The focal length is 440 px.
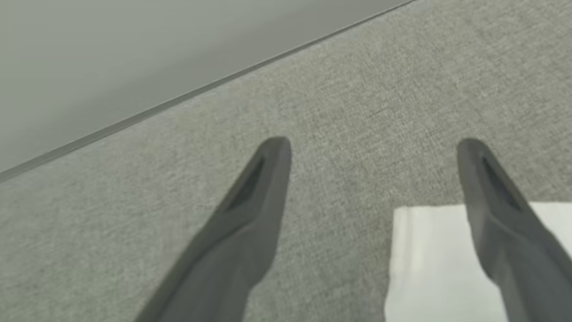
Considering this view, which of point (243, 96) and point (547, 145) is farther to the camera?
point (243, 96)

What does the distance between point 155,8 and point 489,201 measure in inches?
17.00

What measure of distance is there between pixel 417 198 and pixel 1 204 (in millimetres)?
168

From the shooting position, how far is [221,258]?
3.08 inches

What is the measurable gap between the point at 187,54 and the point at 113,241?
37.8 cm

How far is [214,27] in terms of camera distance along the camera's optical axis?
47.8cm

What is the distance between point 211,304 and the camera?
7.3 centimetres

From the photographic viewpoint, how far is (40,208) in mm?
188

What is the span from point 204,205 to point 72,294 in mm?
49

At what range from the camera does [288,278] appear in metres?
0.130

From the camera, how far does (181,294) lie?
2.88 inches

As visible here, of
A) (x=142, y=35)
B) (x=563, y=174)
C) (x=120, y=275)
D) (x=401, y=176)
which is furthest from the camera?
(x=142, y=35)

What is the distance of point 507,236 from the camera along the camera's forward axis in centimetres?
7.1

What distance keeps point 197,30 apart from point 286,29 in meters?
0.095

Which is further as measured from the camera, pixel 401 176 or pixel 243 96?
pixel 243 96

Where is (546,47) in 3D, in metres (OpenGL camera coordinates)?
(0.088, 0.038, -0.130)

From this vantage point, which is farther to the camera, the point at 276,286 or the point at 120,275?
the point at 120,275

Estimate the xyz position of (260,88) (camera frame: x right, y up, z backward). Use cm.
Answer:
(-1.0, 2.9, -17.7)

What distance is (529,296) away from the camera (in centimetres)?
6.3

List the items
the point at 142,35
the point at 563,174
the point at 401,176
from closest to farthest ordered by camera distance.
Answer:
the point at 563,174
the point at 401,176
the point at 142,35

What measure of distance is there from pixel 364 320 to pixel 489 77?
86 mm

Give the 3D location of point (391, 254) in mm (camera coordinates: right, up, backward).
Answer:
(30, -26, -121)

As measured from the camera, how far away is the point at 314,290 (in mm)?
125
